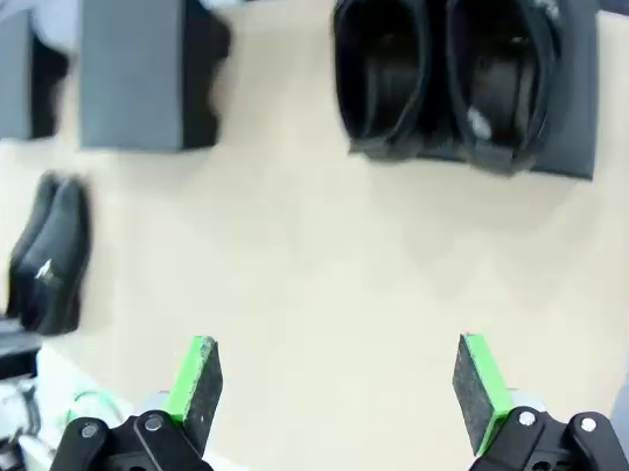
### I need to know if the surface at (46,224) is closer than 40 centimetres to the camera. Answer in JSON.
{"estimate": false}

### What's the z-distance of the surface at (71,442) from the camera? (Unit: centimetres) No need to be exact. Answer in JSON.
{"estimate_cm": 8}

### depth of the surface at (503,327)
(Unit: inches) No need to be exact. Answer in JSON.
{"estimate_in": 14}

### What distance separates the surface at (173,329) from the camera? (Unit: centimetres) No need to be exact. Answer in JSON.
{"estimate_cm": 53}

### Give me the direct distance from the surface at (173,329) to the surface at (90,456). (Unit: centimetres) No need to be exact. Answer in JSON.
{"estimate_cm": 48}

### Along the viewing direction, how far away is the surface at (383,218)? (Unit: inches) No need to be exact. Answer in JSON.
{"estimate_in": 16}

